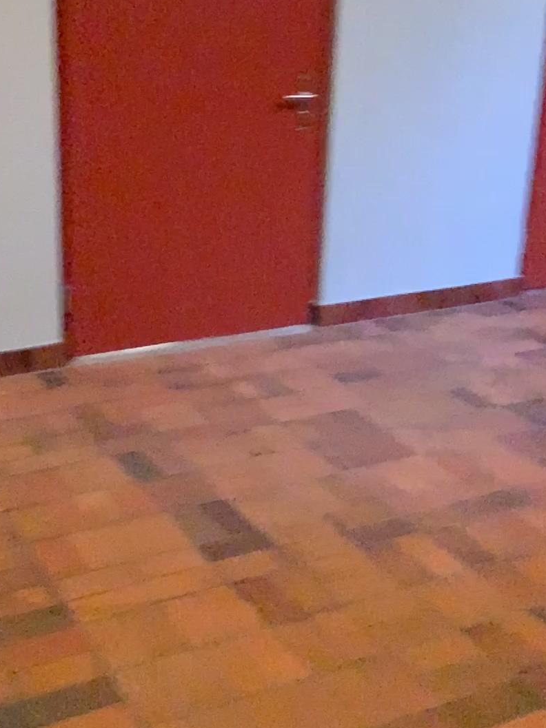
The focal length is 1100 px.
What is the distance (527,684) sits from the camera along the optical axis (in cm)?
252

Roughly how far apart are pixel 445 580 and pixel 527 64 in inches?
106

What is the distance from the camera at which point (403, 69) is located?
15.1 feet

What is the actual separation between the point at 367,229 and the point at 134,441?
1.68m

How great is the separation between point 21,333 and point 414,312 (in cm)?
174

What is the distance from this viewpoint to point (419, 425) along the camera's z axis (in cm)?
381

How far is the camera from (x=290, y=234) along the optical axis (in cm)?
461

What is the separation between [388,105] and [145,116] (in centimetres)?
110

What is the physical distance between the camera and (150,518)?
10.3 feet

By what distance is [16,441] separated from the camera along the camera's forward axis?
3563 mm

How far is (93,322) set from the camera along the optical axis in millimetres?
4341

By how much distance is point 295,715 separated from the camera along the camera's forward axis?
2394 mm

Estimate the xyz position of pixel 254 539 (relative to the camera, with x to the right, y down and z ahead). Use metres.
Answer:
(-0.05, 0.48, 3.06)

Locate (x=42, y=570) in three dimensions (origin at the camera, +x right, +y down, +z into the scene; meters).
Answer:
(-0.60, 0.53, 2.86)

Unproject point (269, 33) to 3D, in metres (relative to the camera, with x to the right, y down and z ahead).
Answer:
(-0.01, -1.30, 4.26)

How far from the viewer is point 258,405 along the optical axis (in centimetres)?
392
